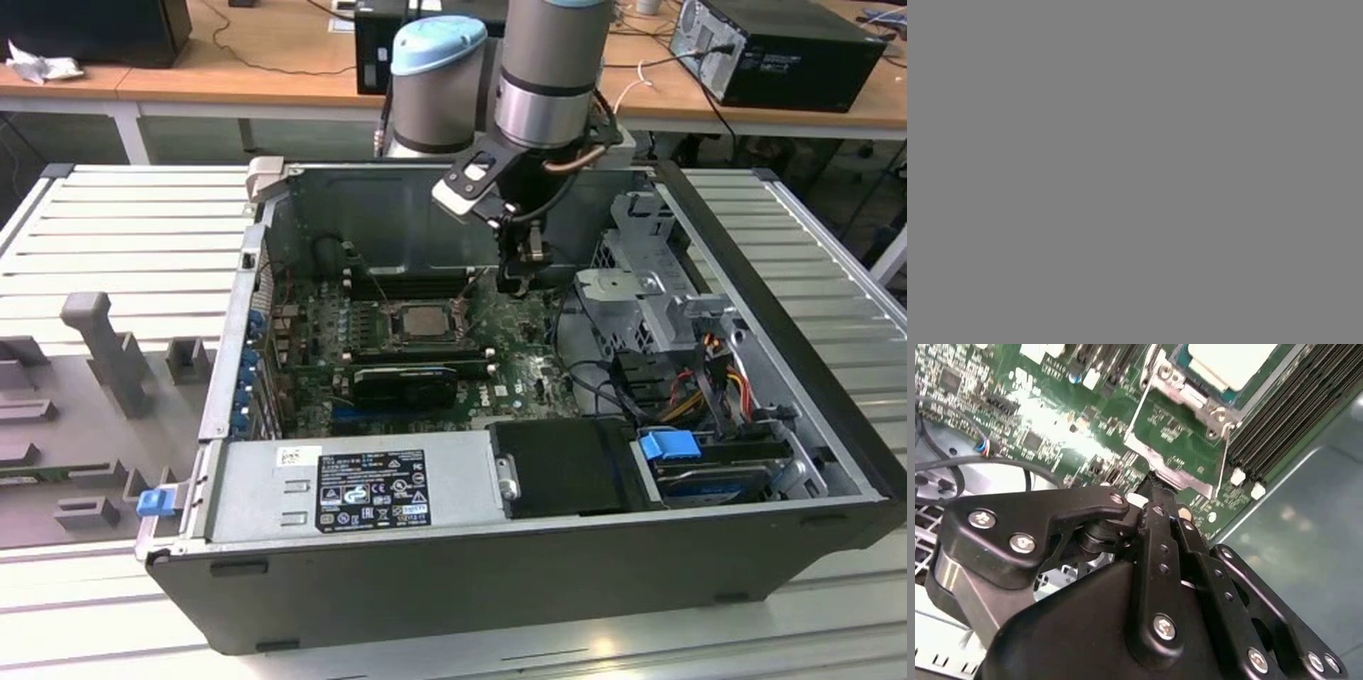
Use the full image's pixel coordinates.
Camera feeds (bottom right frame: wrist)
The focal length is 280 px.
From where the picture was taken, the surface at (1026, 378) is about 17.1 cm away.
Measured in 3D, the distance from the surface at (1247, 481) to the surface at (1026, 378) is 15.9 cm.
From the lens, the surface at (1192, 425) is about 18.8 cm away.
The surface at (1101, 400) is at a depth of 17.9 cm.
Of the surface at (1285, 439) and the surface at (1237, 564), the shallower in depth is the surface at (1237, 564).
The camera is separated from the surface at (1247, 481) by 19.3 cm.
Measured from the camera, the surface at (1167, 436) is 19.2 cm away.
